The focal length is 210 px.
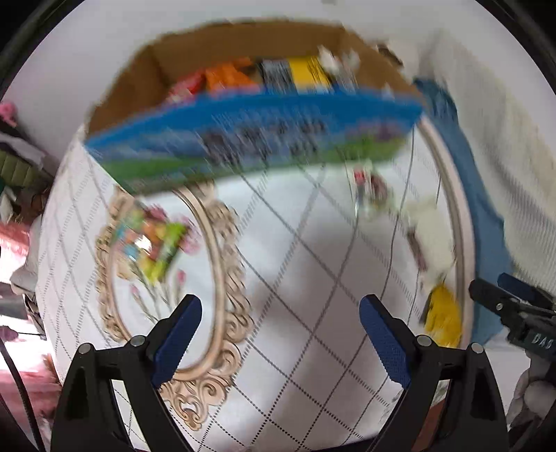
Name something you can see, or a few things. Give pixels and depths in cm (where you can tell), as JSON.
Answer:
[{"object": "small reddish packet", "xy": [368, 188], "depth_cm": 22.7}, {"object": "cardboard box", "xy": [174, 63]}, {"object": "worktop", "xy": [295, 278], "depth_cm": 20.1}, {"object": "bright multicoloured packet", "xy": [156, 243], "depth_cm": 20.5}, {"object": "orange packet", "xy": [226, 77], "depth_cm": 24.2}]

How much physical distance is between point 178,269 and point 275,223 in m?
0.110

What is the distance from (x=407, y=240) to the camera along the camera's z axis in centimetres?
21.3

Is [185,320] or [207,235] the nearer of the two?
[185,320]

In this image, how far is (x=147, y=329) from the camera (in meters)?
0.184

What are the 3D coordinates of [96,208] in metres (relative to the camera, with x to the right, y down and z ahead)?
(-0.249, -0.037, 0.212)

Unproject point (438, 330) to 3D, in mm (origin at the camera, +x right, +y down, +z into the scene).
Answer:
(191, 113, 182)

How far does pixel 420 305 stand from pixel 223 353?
0.220 meters

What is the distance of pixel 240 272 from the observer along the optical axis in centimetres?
20.2

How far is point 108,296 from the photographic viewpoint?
18.7 cm

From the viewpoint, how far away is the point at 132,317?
18.4 cm

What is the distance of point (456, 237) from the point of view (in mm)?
216

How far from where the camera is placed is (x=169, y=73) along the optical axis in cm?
24.3

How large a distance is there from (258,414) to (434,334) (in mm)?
217

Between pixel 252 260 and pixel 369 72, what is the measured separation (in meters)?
0.307

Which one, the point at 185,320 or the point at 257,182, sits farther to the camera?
the point at 257,182

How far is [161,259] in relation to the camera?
0.661 ft

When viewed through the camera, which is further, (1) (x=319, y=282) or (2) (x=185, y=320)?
(1) (x=319, y=282)
